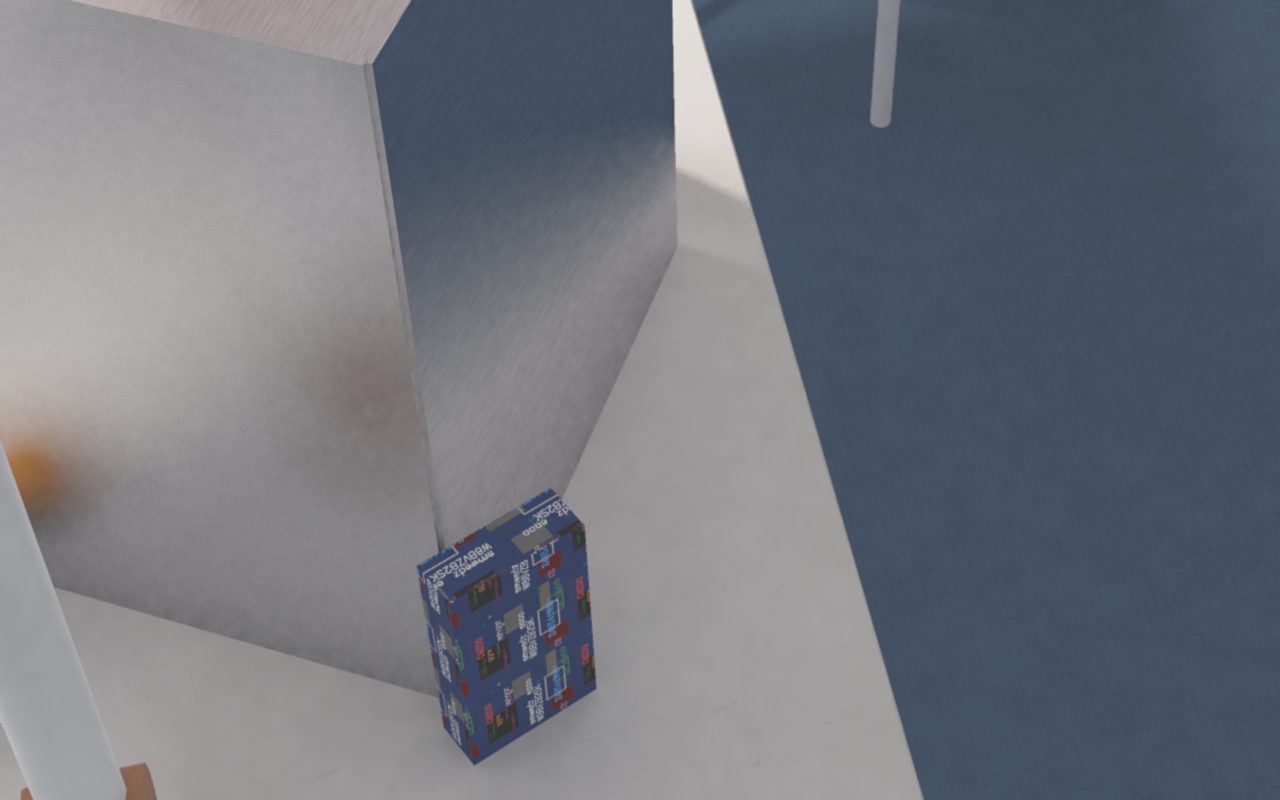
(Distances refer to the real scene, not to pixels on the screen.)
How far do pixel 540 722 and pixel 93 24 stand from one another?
0.593 m

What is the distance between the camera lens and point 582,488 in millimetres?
1679

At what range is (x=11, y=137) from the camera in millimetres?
1262

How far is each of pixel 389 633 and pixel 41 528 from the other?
10.02 inches

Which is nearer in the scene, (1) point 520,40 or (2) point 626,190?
(1) point 520,40

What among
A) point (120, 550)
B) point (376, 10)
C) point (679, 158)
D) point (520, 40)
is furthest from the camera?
point (679, 158)

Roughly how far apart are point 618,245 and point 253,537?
1.131 feet

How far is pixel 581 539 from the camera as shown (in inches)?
56.53

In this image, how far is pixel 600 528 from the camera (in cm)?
165.6

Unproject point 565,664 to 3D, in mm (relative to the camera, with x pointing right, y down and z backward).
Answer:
(-49, 172, -1523)

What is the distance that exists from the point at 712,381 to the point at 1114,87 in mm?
1727

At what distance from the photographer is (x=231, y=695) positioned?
1575mm

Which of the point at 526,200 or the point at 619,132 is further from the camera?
the point at 619,132

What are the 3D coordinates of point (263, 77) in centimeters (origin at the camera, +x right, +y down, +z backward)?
(-18.6, -16.0, -115.6)

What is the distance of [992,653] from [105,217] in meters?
1.623

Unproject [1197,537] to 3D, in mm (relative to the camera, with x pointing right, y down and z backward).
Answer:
(667, 165, -2795)

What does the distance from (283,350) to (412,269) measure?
0.117 metres

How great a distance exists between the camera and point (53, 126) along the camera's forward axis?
1.242 metres

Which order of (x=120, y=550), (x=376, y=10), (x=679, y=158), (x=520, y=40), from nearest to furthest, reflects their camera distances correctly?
(x=376, y=10)
(x=520, y=40)
(x=120, y=550)
(x=679, y=158)

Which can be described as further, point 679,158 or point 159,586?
point 679,158

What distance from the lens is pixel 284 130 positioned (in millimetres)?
1181

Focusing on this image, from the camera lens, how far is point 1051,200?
3.158 meters

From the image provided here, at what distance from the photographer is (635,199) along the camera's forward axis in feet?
5.476
